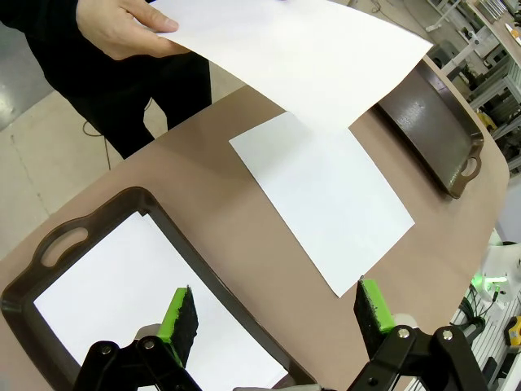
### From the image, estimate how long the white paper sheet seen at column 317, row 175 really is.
296 millimeters

